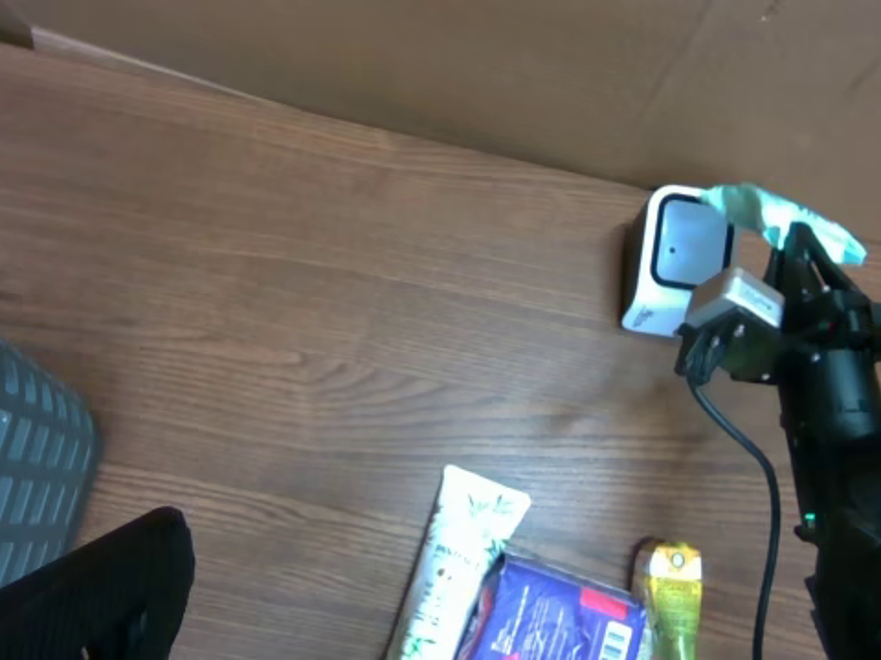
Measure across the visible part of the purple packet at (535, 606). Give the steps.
Actual size ≈ 12.5 cm
Opposite edges: (478, 606), (641, 606)
Apparent size = 641 - 478 = 163 px
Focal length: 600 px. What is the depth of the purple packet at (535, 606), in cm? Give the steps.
Distance from the camera = focal length · actual size / apparent size = 600 · 12.5 / 163 = 46.0 cm
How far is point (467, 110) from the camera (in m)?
0.60
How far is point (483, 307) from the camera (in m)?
0.57
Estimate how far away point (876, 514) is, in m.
0.30
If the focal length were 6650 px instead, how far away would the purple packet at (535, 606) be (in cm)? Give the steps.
Distance from the camera = focal length · actual size / apparent size = 6650 · 12.5 / 163 = 510.0 cm
